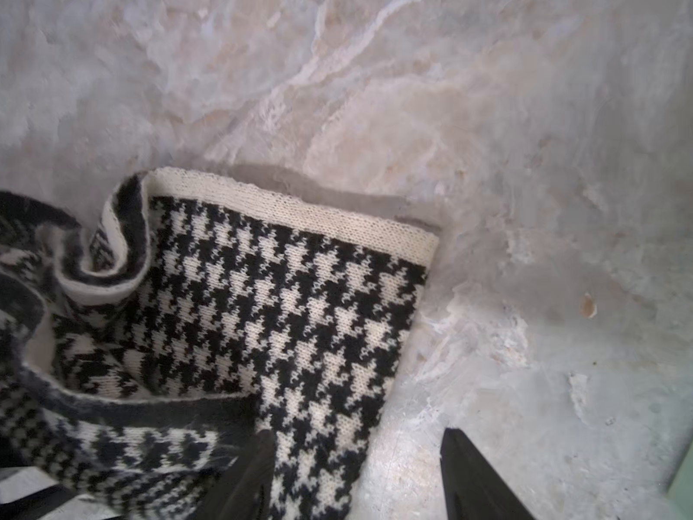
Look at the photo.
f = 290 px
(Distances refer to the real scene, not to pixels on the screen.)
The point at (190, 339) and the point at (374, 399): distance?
13.4 centimetres

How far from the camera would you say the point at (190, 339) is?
21.0 centimetres

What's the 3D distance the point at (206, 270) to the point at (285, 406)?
10.1 centimetres

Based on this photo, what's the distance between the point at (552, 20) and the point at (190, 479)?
32.1 centimetres

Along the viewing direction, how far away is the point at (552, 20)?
15.1 centimetres

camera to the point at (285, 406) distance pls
18.7 centimetres

